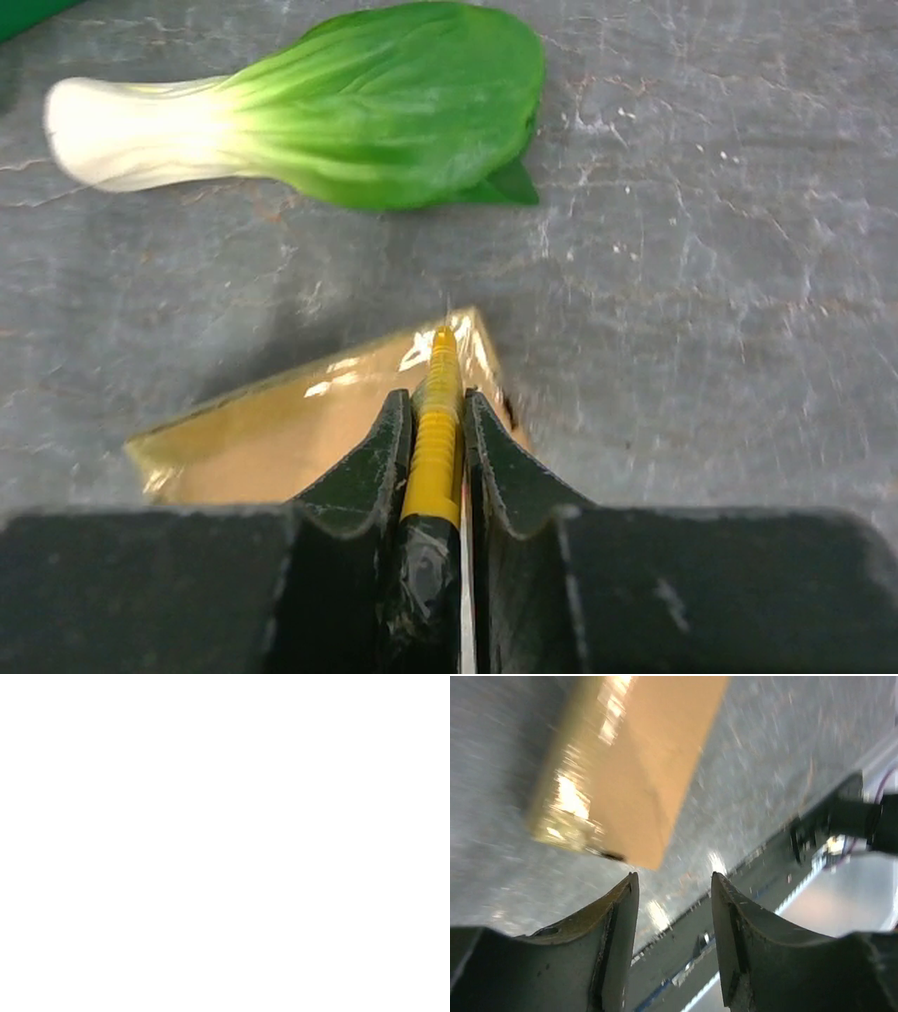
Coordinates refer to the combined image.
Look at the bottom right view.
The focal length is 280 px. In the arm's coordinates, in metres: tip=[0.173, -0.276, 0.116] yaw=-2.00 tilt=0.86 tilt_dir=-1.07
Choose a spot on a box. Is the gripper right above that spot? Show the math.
Box: pixel (632, 761)
Going straight down, the gripper lands at: (629, 858)
Gap right in the picture ≈ 0.005 m
Gap up in the picture ≈ 0.067 m
Picture right, in the arm's axes = (cos(yaw), sin(yaw)) = (cos(-2.00), sin(-2.00)) = (-0.416, -0.909)
Picture up, in the arm's axes = (-sin(yaw), cos(yaw)) = (0.909, -0.416)
Move = gap right · picture right + gap up · picture up = 0.005 · (-0.416, -0.909) + 0.067 · (0.909, -0.416) = (0.059, -0.032) m
Target = tip + move = (0.173, -0.276) + (0.059, -0.032) = (0.232, -0.308) m
Length of the move = √(0.059² + (-0.032)²) = 0.067 m
Lined up (within 0.02 m)? 0.067 ≥ 0.02, so no
